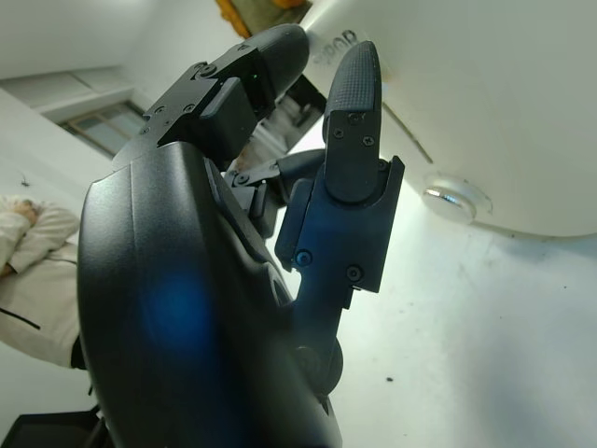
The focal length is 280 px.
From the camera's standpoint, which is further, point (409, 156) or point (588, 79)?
point (409, 156)

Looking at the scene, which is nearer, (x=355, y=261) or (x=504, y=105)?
(x=355, y=261)

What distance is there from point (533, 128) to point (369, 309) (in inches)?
6.64

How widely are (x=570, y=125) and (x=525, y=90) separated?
24mm

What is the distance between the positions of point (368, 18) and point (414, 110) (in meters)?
0.048

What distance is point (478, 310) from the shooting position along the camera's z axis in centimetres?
17.5

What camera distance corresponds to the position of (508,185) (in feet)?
0.475

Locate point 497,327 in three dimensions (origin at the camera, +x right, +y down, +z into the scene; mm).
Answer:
(122, 65, 163)

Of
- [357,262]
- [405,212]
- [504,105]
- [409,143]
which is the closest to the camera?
[357,262]

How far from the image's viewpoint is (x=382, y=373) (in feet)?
0.636

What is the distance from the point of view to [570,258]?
158 mm

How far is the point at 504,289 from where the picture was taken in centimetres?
17.2

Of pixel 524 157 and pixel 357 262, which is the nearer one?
pixel 357 262

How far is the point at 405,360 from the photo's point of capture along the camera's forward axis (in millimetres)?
188

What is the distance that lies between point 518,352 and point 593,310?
4.3 cm

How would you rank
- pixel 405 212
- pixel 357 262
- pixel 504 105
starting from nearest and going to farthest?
pixel 357 262, pixel 504 105, pixel 405 212

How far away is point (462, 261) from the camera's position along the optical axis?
0.657 ft

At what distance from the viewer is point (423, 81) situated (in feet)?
0.381

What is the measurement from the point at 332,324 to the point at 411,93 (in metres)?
0.107

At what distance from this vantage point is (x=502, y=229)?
194 mm

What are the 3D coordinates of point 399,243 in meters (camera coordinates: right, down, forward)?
(0.097, 0.024, 0.247)

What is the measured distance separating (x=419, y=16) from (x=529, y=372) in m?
0.176

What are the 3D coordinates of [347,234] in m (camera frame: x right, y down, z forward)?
(0.015, 0.005, 0.076)
